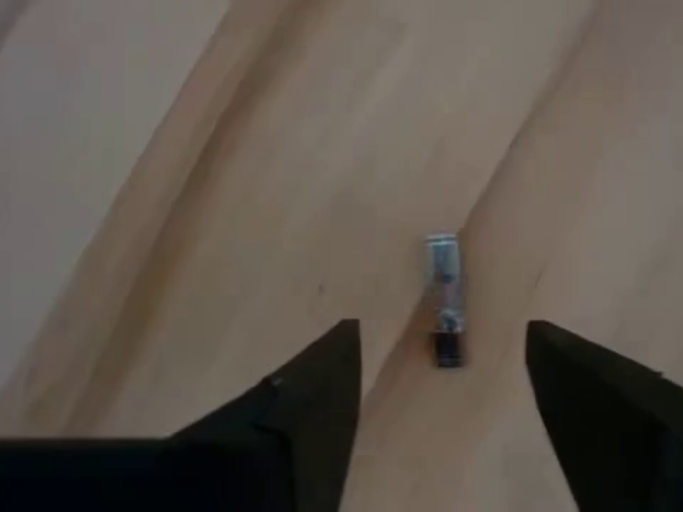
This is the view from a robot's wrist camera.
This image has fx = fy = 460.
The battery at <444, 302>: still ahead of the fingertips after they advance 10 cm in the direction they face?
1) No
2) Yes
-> 1
